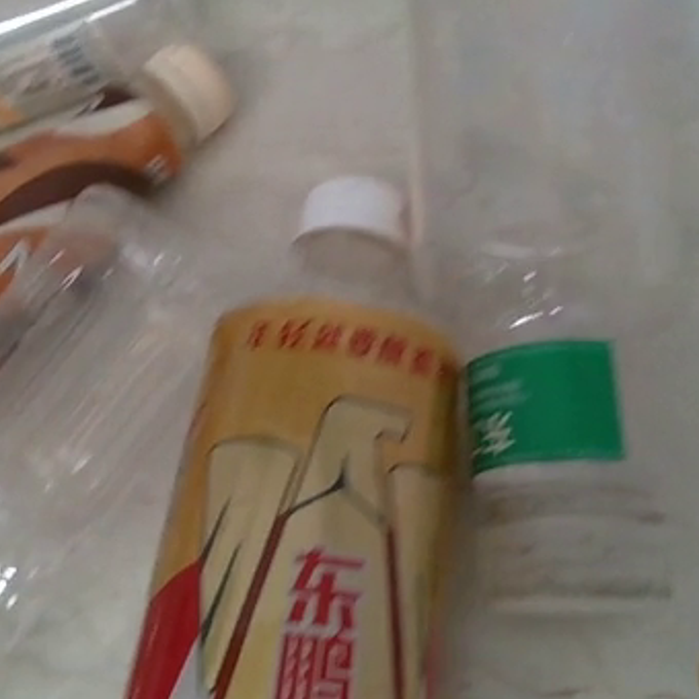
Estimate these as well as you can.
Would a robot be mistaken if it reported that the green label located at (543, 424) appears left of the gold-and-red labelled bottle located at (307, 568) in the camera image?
yes
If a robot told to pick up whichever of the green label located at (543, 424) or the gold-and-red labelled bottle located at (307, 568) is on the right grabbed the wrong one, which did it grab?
the gold-and-red labelled bottle
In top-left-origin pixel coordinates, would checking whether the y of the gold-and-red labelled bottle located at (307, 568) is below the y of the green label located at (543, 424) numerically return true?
no
